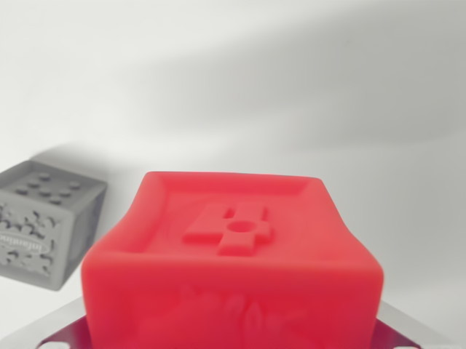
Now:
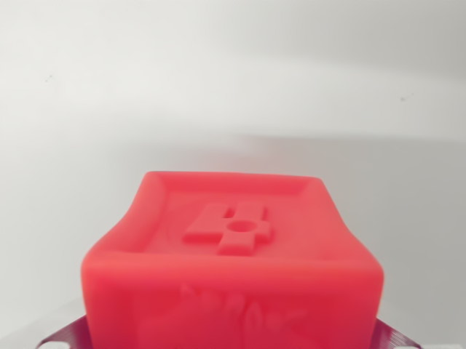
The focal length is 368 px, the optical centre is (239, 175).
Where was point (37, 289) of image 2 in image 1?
[359, 194]
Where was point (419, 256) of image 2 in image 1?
out of view
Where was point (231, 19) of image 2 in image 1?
out of view
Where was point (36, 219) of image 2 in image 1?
[352, 142]
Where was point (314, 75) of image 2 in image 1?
out of view
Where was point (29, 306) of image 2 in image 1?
[355, 209]
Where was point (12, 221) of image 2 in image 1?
[336, 150]
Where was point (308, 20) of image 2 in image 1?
out of view
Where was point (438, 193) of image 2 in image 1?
out of view
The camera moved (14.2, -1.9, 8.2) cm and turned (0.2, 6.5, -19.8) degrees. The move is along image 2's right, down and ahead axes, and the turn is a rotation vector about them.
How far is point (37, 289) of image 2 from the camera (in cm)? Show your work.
Same point in image 1: (359, 194)
Lens distortion: small
Corrected for the turn = (359, 194) rotated by (-0.2, -6.5, 19.8) degrees = (302, 226)
Parallax in x = 302 - 37 = 265 px
Pixels from centre = 302 - 239 = 63 px
Depth = (focal length * move right - pixels from centre * move ahead) / parallax = (368 * 14.2 - 63 * 8.2) / 265 = (5225.6 - 516.6) / 265 = 4709 / 265 = 17.8 cm
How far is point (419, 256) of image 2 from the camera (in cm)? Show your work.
Same point in image 1: out of view, so can't triangulate
Estimated depth ~ 17.4 cm
